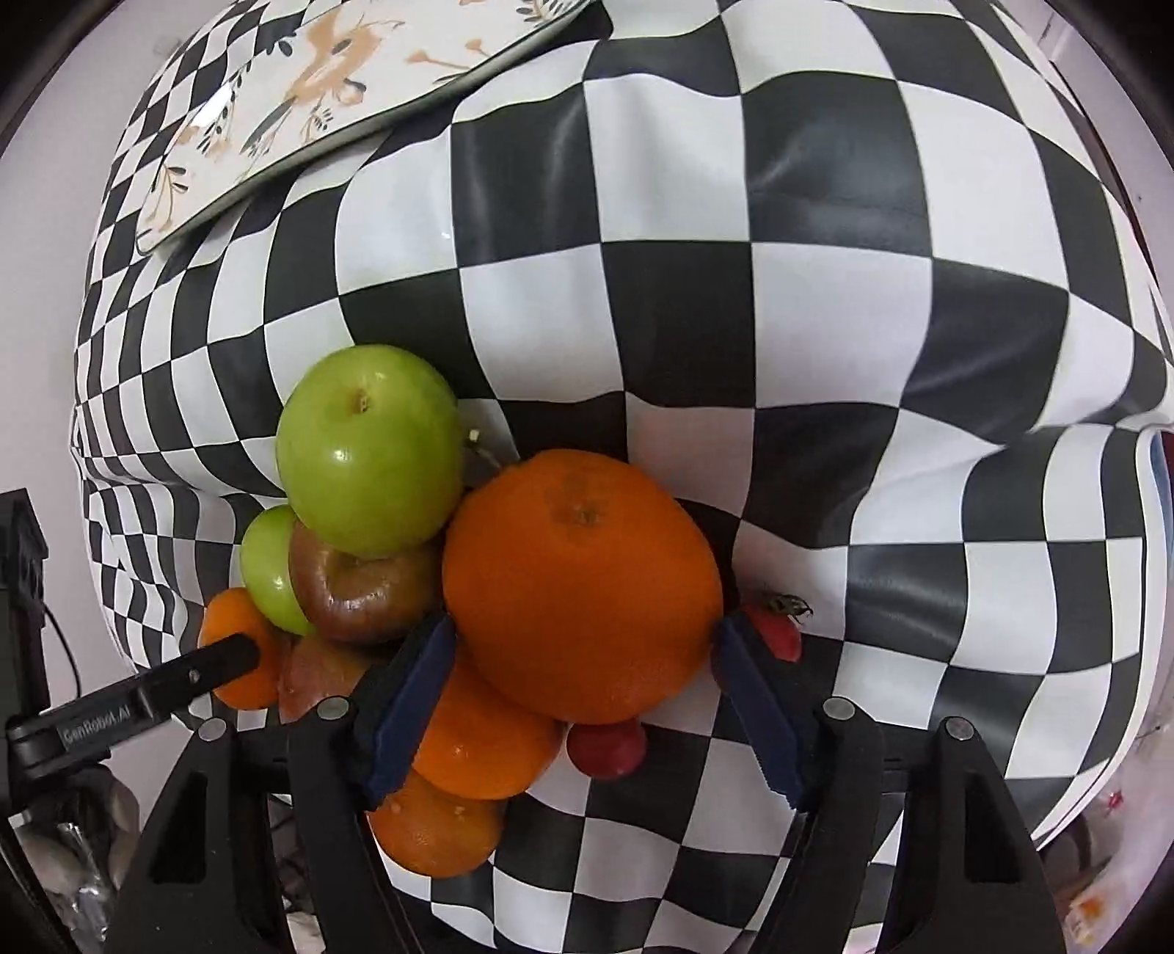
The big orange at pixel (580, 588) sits 105 millimetres from the camera.
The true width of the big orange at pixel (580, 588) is 68 millimetres.
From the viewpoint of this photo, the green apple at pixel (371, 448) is 97 millimetres away.
